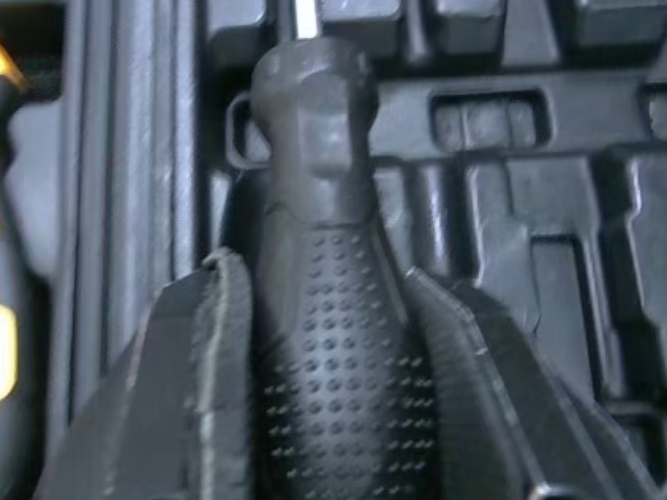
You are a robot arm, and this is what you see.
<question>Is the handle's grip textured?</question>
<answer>Yes, the grip is covered in small raised dots.</answer>
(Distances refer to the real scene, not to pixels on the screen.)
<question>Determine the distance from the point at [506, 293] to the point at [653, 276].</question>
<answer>2.7 centimeters</answer>
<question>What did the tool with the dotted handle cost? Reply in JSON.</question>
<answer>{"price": null, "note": "can't tell from the photo"}</answer>
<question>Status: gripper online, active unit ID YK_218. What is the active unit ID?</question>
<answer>The active unit ID is YK_218.</answer>
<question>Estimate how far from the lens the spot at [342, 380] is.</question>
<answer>7.3 centimeters</answer>
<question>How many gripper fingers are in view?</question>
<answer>There are two gripper fingers in view.</answer>
